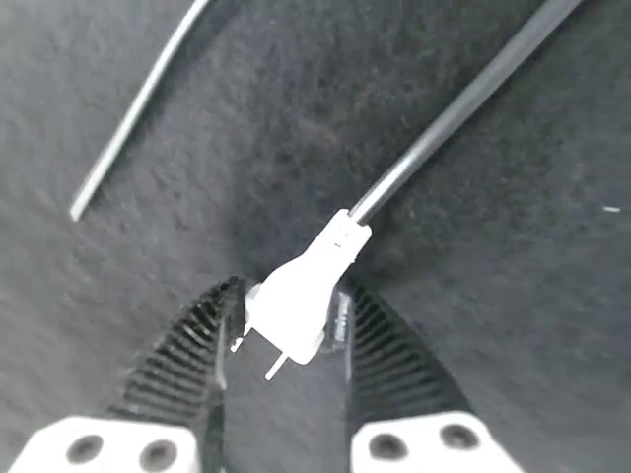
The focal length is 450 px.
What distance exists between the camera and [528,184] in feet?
0.34

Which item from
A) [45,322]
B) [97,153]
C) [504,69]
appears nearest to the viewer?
[504,69]

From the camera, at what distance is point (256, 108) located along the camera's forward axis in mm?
105

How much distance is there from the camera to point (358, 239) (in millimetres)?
111

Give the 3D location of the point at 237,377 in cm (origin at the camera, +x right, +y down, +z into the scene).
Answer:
(-2.4, 4.8, 14.6)

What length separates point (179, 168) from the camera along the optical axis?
0.12 meters

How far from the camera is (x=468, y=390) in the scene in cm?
13.5

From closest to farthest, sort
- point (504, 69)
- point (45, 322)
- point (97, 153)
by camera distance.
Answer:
1. point (504, 69)
2. point (97, 153)
3. point (45, 322)

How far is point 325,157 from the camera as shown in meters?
0.11

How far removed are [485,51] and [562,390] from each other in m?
0.10

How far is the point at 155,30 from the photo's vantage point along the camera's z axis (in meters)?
0.10

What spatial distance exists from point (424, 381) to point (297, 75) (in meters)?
0.07

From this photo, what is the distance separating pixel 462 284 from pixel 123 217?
0.09 meters

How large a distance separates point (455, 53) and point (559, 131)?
0.096ft

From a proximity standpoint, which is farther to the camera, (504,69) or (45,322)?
(45,322)

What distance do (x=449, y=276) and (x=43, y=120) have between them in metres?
0.11

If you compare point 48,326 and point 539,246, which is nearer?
point 539,246

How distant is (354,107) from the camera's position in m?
0.10

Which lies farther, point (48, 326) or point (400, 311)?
point (48, 326)

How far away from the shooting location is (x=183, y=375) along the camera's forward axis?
0.09 m

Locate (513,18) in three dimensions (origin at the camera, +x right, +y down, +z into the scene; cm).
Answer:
(4.1, -4.3, 9.1)

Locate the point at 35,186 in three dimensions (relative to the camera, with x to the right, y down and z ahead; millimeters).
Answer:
(-75, -12, 123)

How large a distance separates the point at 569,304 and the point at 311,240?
0.07 m
